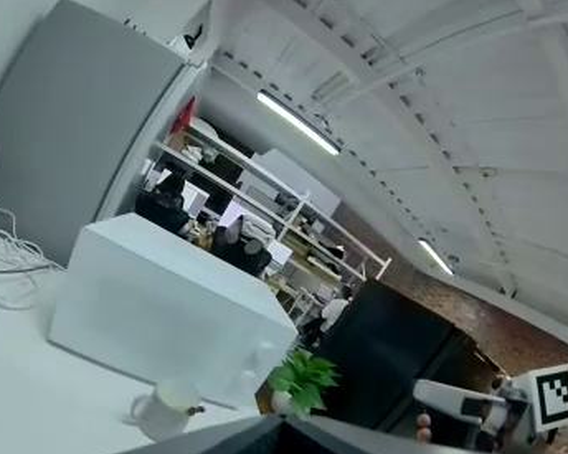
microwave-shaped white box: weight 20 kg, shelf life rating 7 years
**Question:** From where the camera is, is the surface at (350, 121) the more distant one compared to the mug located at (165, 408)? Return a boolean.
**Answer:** true

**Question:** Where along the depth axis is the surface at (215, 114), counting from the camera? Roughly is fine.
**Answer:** 422 cm

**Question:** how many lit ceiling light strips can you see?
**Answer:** two

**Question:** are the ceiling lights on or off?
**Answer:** switched on

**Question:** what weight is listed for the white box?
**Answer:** 20 kg

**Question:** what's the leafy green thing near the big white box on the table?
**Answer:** plant

